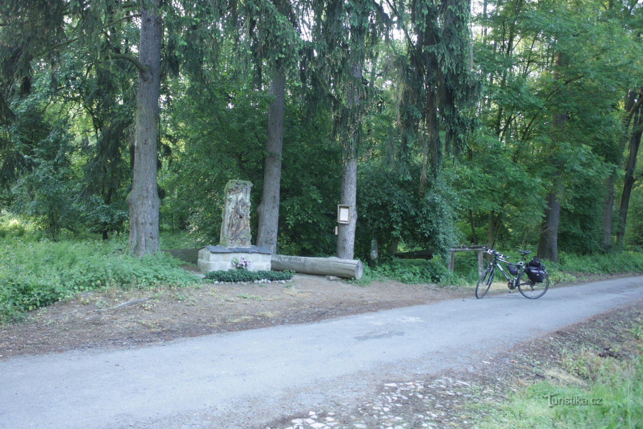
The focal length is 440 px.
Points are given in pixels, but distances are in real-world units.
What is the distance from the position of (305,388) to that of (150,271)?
5577 mm

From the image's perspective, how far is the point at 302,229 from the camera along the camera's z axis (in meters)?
16.3

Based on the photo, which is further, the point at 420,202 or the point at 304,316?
the point at 420,202

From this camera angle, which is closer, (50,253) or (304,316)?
(304,316)

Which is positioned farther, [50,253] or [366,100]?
[366,100]

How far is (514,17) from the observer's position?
17.9 m

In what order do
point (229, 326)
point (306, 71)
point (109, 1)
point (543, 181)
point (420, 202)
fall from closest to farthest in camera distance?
1. point (229, 326)
2. point (109, 1)
3. point (306, 71)
4. point (420, 202)
5. point (543, 181)

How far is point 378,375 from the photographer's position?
4940 millimetres

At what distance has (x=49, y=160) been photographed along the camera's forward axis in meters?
18.1

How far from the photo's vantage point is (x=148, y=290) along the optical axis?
826 centimetres

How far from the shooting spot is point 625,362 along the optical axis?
576 cm

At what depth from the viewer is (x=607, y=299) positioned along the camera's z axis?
11734 millimetres

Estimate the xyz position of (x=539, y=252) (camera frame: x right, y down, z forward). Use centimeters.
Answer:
(1053, 184, 2139)

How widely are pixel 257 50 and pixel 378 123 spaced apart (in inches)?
285

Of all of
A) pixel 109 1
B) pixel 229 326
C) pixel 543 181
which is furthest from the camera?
pixel 543 181

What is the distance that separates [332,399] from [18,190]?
19012mm

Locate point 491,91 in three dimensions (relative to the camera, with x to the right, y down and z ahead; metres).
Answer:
(6.39, -4.61, 16.73)

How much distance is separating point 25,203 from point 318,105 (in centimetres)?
1309

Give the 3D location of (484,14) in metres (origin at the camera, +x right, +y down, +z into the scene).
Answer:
(6.96, -8.54, 19.07)

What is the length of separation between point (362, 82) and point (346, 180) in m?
3.07

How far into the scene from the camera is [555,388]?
4.74 meters

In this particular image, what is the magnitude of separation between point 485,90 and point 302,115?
6.25 m

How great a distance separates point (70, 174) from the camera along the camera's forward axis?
18.5 metres
